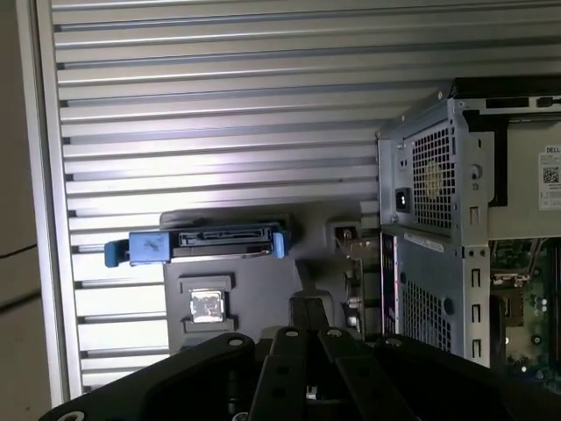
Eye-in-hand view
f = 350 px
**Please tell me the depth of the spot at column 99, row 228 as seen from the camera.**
37.7 cm.

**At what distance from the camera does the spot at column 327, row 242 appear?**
37.1 cm.

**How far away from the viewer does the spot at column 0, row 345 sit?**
121.4 cm.

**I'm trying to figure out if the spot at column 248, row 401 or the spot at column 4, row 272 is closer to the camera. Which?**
The spot at column 248, row 401.

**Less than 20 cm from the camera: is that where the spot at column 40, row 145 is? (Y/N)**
N.

